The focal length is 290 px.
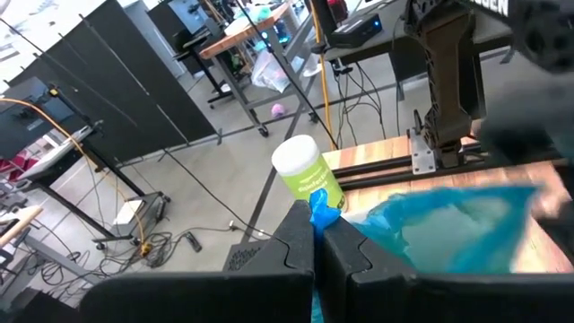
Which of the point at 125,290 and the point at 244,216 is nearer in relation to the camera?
the point at 125,290

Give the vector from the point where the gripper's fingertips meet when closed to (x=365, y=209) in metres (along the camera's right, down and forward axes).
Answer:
(0.177, 0.091, 0.606)

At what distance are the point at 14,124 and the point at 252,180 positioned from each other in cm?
177.8

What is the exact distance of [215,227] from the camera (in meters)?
2.321

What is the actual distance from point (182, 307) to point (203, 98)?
521.8cm

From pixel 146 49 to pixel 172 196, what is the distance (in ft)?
5.142

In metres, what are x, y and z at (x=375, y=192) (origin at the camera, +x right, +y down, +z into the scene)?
(0.219, 0.071, 0.741)

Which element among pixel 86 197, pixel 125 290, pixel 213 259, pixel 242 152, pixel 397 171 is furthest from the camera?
pixel 86 197

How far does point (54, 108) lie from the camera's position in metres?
2.224

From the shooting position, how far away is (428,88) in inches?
92.57

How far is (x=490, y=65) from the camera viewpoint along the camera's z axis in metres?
2.213

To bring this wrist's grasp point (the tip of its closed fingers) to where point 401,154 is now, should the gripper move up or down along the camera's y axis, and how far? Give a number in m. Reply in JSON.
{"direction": "up", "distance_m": 0.046}

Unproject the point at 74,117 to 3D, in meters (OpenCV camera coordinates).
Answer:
(-1.815, -0.403, 2.430)

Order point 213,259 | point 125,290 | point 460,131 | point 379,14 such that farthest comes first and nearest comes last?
point 213,259
point 379,14
point 460,131
point 125,290

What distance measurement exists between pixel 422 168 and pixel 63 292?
9.033ft

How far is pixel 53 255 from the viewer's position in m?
2.087

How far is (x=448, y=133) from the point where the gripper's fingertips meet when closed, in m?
0.575

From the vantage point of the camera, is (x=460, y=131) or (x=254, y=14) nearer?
(x=460, y=131)

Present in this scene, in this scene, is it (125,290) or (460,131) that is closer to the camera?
(125,290)

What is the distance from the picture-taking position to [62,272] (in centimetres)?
229.1

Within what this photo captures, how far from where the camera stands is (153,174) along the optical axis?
3.836 metres

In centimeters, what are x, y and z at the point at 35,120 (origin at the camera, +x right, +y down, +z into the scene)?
(-193.6, -33.6, 218.7)

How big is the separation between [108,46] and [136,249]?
6.941ft

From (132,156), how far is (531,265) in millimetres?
4542

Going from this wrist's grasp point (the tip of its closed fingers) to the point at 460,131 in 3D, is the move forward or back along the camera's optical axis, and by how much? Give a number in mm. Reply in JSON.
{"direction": "forward", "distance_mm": 470}

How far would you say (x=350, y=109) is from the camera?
265.0 cm

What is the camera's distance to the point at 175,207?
2.891 meters
